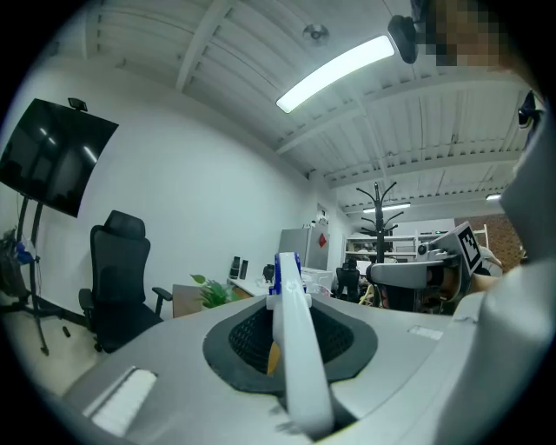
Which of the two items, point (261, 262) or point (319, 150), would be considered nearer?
point (261, 262)

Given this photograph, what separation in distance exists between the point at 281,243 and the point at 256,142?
58.64 inches

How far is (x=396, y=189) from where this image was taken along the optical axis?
2343 mm

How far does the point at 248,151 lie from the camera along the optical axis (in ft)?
5.206

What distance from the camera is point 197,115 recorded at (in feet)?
3.623

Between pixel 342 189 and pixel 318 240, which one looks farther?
pixel 342 189

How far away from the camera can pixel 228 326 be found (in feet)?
0.208

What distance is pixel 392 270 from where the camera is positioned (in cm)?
11.9

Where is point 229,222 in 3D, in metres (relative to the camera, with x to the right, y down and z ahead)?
(-0.539, -0.016, 1.379)

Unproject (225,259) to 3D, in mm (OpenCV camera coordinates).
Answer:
(-572, 383, 1312)

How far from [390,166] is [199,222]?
3040mm

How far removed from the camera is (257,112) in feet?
4.674

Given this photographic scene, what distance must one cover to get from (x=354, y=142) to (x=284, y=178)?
1.228 meters

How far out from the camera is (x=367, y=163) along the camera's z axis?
193.3cm

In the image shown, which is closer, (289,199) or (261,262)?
(261,262)

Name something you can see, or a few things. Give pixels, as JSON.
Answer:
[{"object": "blue nozzle", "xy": [278, 283]}]

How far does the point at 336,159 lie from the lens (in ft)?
6.764

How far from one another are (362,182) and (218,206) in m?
2.527
